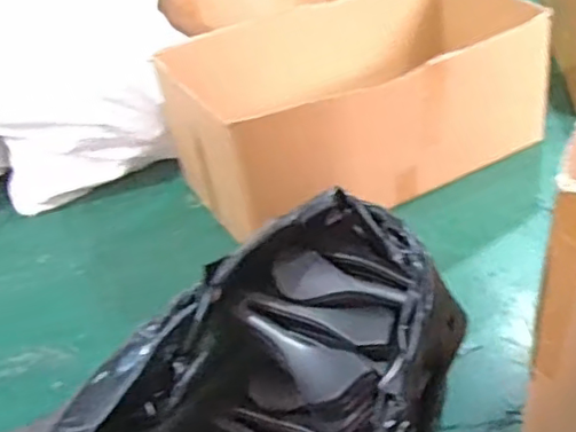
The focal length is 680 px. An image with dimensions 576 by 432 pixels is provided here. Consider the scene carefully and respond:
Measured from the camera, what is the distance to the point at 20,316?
54.10 inches

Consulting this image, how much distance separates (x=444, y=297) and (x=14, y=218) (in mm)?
1152

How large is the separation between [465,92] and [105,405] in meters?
0.985

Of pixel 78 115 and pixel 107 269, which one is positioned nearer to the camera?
pixel 107 269

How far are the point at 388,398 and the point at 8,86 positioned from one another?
4.196ft

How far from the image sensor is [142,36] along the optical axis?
175.2 centimetres

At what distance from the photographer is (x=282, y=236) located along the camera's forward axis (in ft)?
2.865

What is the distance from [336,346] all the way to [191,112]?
70.1cm

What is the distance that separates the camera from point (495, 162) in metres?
1.470

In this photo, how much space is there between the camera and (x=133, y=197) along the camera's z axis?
1.640 m

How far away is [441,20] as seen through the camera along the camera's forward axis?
1709mm

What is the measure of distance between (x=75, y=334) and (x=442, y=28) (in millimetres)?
1114

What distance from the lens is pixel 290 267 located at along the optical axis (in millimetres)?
863

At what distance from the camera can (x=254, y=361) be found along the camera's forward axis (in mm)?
869

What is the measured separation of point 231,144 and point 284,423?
0.580 metres

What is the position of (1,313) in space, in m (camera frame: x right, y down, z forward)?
(-0.515, 0.187, 1.386)

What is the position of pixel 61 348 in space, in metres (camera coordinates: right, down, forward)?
(-0.379, 0.236, 1.270)

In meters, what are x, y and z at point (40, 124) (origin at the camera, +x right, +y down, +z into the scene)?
(-0.531, -0.198, 1.675)

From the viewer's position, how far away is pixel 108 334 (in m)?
1.273

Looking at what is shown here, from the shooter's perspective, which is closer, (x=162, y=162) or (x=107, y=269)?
(x=107, y=269)
